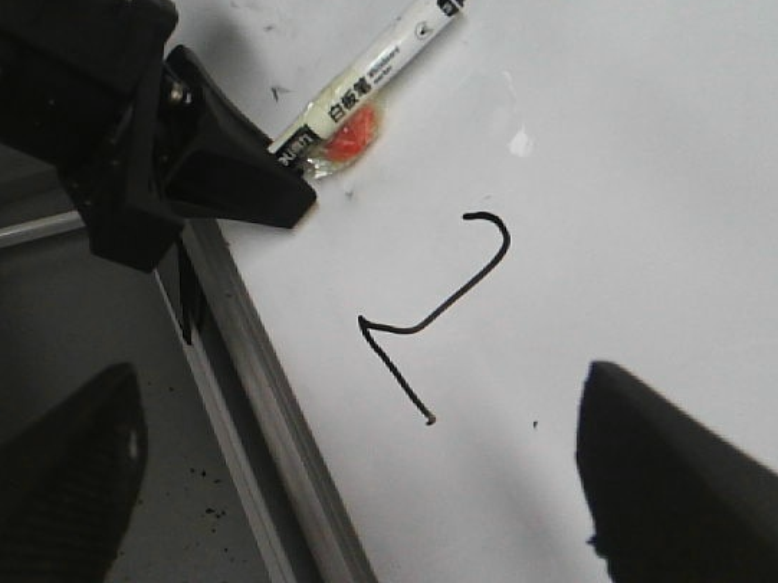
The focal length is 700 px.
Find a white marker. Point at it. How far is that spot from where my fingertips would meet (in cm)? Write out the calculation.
Where the fingertips would meet: pixel (376, 413), depth ~ 11.7 cm
White marker: pixel (435, 7), depth ~ 26.3 cm
Forward = object depth - fingertip depth = 26.3 - 11.7 = 14.6 cm
Right of the fingertips ~ 2.3 cm
Down from the fingertips ~ -11.2 cm
Total distance = sqrt(forward**2 + right**2 + down**2) = sqrt(14.6**2 + 2.3**2 + (-11.2)**2) = 18.5 cm
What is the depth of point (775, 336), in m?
0.20
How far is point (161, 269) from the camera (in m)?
0.34
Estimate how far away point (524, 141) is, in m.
0.25
